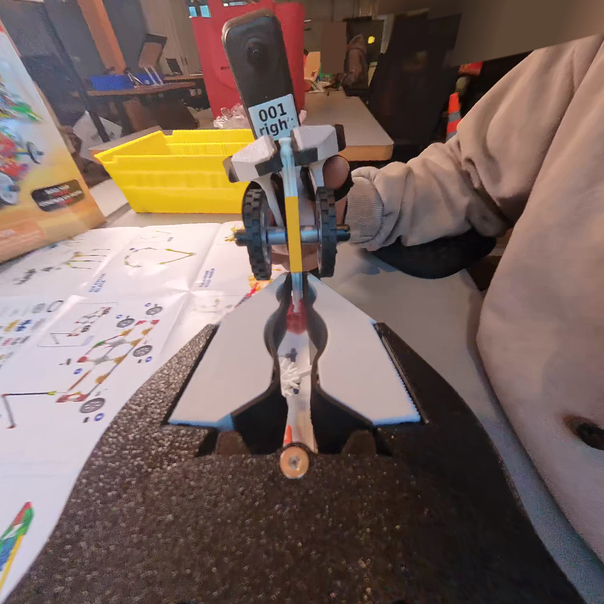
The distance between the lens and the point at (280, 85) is 8.1 inches.
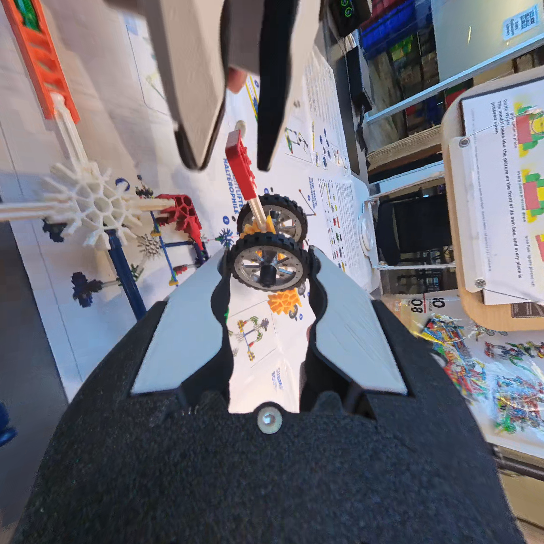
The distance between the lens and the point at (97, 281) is 4.4 inches.
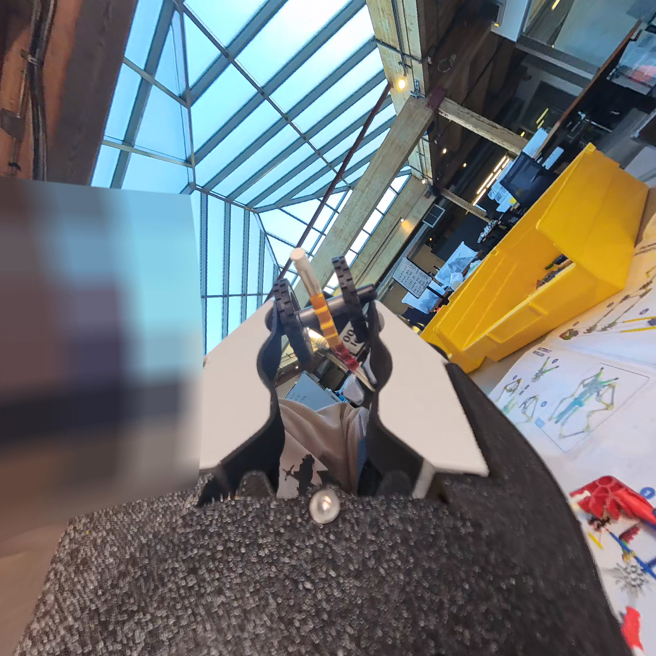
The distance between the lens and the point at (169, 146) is 168.6 inches.
